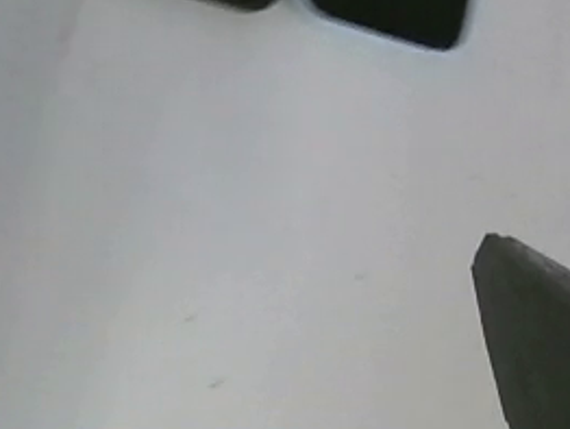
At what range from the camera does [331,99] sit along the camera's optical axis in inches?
13.67

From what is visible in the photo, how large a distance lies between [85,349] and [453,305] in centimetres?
15.3

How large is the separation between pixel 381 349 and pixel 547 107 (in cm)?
12.6

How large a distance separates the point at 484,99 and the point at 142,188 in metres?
0.149

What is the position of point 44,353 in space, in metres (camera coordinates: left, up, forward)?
(0.093, -0.053, 0.329)

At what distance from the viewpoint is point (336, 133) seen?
349 millimetres

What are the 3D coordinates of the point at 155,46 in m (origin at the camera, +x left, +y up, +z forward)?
(0.051, 0.066, 0.329)

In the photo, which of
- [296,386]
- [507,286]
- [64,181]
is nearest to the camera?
[507,286]

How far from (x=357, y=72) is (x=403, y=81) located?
20 millimetres

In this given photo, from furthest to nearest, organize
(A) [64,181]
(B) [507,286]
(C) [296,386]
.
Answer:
(C) [296,386] > (A) [64,181] > (B) [507,286]

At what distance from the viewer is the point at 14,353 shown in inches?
12.84

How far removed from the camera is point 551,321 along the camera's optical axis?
114 mm

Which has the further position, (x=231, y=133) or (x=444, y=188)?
(x=444, y=188)

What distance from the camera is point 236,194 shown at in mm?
341

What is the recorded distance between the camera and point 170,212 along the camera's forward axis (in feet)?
1.101

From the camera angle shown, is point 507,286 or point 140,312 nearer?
point 507,286

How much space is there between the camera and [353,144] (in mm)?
351

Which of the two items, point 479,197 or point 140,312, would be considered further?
point 479,197

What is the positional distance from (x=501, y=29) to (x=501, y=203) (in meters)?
0.074

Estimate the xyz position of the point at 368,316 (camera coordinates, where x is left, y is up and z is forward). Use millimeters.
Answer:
(-34, -42, 359)

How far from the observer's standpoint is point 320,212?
1.149 ft

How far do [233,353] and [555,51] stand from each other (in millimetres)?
188

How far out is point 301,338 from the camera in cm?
35.3
